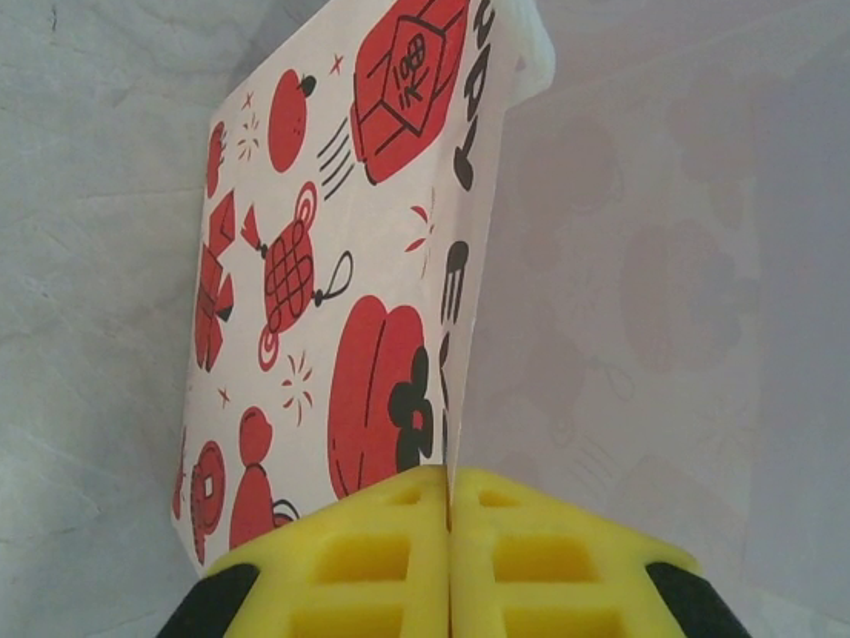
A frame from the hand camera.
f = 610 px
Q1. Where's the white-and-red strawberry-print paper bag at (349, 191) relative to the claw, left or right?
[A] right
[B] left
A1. [B] left

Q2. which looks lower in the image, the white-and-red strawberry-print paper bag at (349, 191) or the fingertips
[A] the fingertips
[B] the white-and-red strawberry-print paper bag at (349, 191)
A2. [A] the fingertips

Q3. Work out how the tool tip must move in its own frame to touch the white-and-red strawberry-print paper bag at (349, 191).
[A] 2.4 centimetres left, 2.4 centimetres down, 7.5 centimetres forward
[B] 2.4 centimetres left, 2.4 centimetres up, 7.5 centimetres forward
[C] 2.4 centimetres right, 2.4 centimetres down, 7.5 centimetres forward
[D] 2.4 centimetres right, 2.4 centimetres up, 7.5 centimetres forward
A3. [B] 2.4 centimetres left, 2.4 centimetres up, 7.5 centimetres forward

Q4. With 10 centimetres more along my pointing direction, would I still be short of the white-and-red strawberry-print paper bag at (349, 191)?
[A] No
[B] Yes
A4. [A] No

